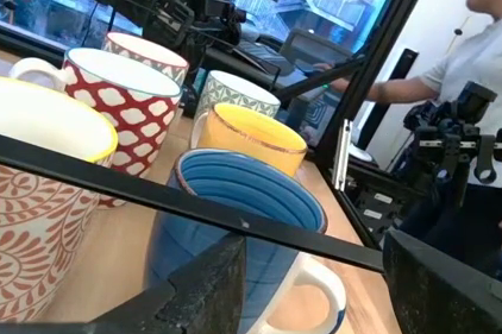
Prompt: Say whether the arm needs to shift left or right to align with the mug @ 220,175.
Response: left

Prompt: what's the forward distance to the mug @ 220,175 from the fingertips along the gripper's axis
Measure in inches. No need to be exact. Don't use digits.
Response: five inches

